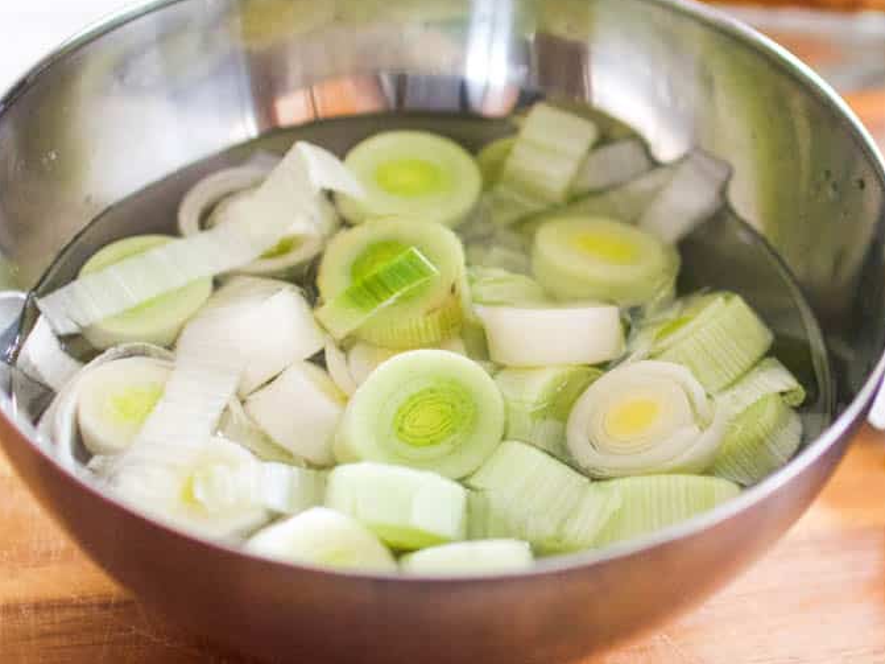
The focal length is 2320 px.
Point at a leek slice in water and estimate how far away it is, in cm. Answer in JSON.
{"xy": [203, 246], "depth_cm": 51.2}
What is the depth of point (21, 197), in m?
0.492
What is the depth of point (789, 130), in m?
0.533
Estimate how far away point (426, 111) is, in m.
0.563
